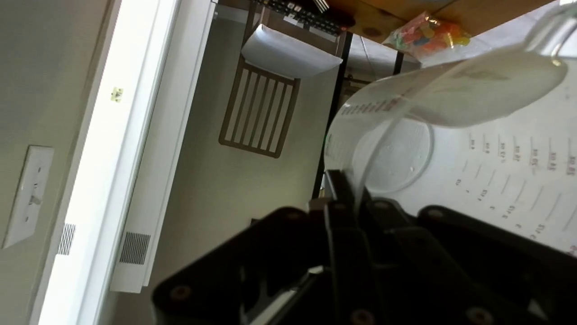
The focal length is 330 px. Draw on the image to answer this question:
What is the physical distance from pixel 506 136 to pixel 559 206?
0.043 metres

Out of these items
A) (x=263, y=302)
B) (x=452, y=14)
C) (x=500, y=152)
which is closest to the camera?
(x=263, y=302)

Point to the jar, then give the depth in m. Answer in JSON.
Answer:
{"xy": [451, 176], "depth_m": 0.203}

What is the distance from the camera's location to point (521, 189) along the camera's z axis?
0.589ft

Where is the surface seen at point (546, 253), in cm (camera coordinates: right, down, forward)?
(8.1, 2.8, 10.5)

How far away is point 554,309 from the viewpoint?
0.296 feet

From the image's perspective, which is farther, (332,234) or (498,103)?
(498,103)

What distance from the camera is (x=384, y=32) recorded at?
48.3 cm

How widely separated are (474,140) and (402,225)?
0.343 ft

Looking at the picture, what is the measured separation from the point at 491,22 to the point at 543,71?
352 mm

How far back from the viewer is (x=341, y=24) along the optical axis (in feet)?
1.587

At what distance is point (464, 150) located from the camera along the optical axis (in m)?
0.199

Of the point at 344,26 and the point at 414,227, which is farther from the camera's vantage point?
the point at 344,26

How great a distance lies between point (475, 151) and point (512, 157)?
0.061 ft

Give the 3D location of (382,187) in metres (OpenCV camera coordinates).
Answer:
(0.058, 0.014, 0.212)

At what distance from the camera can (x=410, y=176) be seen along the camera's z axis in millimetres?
214

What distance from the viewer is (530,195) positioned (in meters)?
0.177

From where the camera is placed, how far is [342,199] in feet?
0.482
